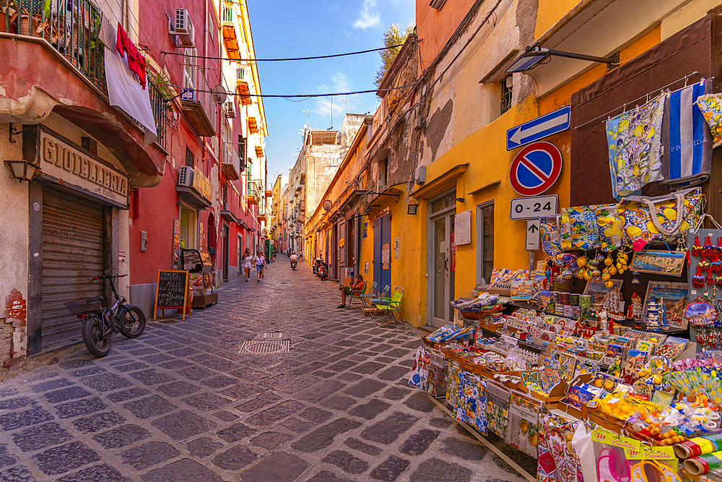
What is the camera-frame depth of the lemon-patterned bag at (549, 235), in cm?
343.9
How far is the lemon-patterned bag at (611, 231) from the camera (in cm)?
281.1
